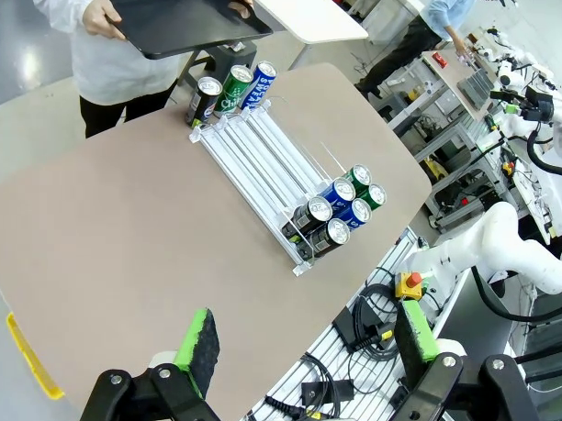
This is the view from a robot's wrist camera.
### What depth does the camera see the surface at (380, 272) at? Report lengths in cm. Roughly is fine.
100 cm

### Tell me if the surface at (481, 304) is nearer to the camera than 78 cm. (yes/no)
no

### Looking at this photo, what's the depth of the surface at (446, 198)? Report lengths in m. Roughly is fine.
2.55 m

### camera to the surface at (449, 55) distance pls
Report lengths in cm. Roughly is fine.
224 cm

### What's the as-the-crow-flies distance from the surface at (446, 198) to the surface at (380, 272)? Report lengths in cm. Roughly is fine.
190 cm

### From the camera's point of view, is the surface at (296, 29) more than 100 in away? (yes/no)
no

